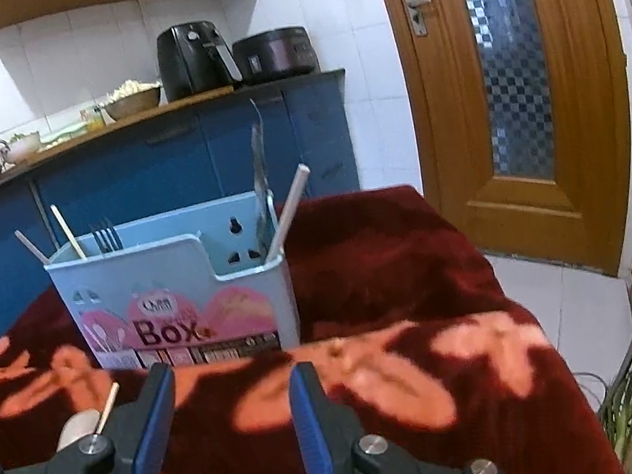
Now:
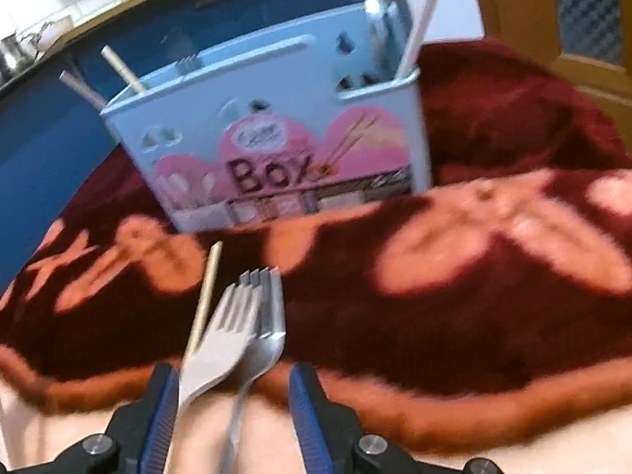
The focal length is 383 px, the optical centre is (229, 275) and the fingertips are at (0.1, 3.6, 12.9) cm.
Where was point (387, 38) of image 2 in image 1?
[267, 223]
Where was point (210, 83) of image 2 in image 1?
[122, 263]
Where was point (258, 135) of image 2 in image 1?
[156, 304]
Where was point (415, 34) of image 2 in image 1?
[282, 224]
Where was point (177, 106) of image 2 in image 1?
[99, 275]
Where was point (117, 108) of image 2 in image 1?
[55, 267]
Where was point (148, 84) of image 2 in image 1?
[83, 244]
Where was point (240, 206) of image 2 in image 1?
[144, 354]
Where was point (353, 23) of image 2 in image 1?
[243, 209]
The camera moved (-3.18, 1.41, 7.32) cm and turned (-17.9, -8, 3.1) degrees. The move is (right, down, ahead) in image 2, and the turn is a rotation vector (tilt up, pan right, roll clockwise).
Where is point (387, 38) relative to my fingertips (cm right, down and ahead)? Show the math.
Same point in image 1: (267, 223)
Lens distortion: too large to triangulate
Estimated depth ≈ 18.4 cm
Right of the camera ≈ 9.5 cm
Down from the camera ≈ -14.3 cm
From the fingertips = (right, down, depth) − fingertips = (9.5, -14.3, 18.4) − (0.1, 3.6, 12.9) = (9.4, -17.9, 5.5) cm
Between the fingers? no
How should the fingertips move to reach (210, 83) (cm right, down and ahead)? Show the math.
Same point in image 1: (122, 263)
Lens distortion: too large to triangulate
Estimated depth ≈ 18.7 cm
Right of the camera ≈ -1.0 cm
Down from the camera ≈ -10.3 cm
From the fingertips = (right, down, depth) − fingertips = (-1.0, -10.3, 18.7) − (0.1, 3.6, 12.9) = (-1.1, -13.9, 5.8) cm
Between the fingers? no
